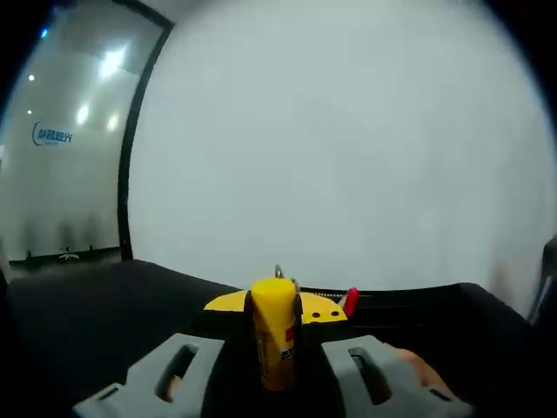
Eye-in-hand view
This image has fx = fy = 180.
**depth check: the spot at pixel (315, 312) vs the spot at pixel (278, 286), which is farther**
The spot at pixel (278, 286).

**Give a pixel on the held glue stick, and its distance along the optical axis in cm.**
(276, 344), 10 cm

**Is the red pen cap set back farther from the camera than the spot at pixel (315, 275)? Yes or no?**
No.

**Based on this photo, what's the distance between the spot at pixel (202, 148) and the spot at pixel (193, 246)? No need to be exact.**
29 cm.

